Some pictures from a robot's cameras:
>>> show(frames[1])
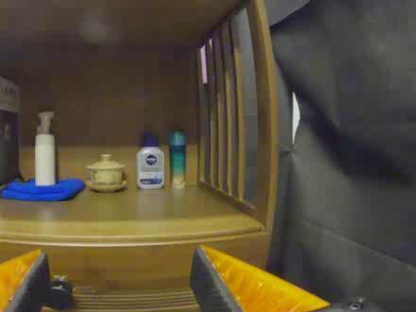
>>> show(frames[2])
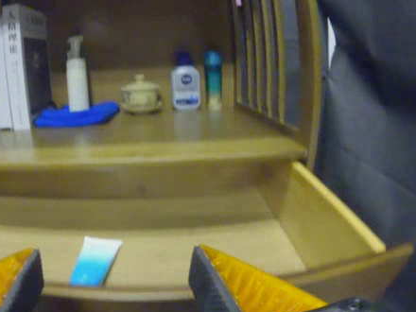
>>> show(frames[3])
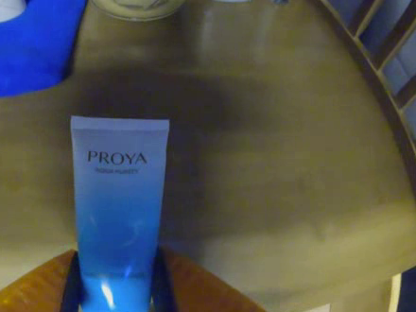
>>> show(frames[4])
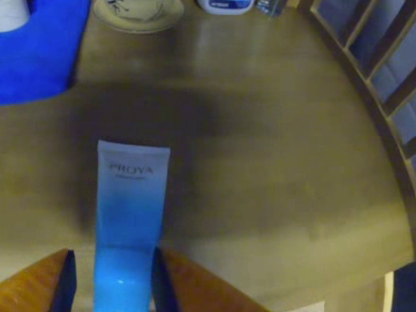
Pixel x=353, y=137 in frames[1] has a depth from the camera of 860 mm.
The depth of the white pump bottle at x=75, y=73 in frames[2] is 562 mm.
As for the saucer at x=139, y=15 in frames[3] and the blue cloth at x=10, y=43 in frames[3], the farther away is the saucer.
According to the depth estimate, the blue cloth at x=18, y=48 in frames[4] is 206 mm from the camera.
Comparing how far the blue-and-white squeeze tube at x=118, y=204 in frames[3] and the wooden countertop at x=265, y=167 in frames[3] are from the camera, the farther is the wooden countertop.
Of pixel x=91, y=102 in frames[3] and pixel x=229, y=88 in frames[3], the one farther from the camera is pixel x=229, y=88 in frames[3].
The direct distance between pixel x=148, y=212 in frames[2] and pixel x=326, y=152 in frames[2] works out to 819 mm.
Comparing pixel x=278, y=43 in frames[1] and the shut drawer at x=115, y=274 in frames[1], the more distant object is pixel x=278, y=43 in frames[1].
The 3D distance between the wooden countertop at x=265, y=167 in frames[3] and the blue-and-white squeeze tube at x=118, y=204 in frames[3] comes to 121 mm.
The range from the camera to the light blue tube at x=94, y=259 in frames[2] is 315 mm.
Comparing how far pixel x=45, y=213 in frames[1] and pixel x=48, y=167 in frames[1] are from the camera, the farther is pixel x=48, y=167 in frames[1].
